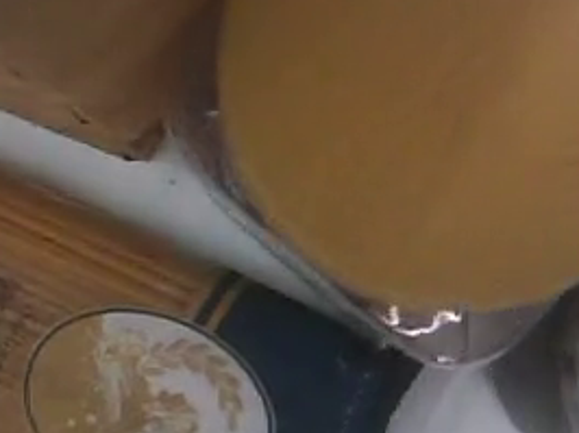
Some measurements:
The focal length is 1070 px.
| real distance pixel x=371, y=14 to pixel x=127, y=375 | 16.5 centimetres |
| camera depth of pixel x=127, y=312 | 33.2 centimetres |
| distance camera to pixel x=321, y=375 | 33.9 centimetres |
